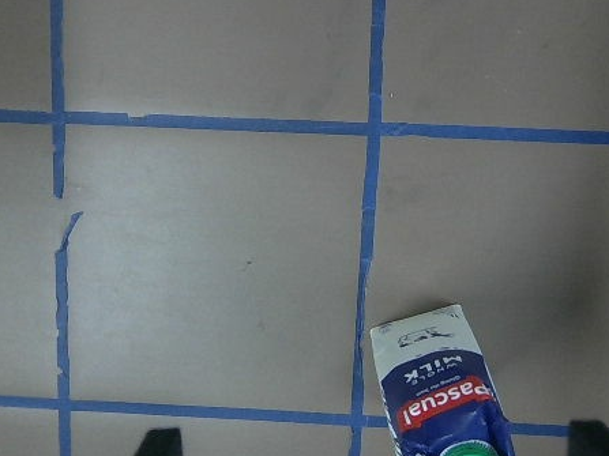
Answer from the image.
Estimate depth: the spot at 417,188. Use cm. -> 48.5
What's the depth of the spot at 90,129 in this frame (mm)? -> 492
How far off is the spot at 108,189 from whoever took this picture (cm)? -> 50.1
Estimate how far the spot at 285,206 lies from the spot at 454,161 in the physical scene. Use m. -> 0.134
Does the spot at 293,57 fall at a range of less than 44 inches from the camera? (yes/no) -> Yes.
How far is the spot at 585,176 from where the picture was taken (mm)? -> 475
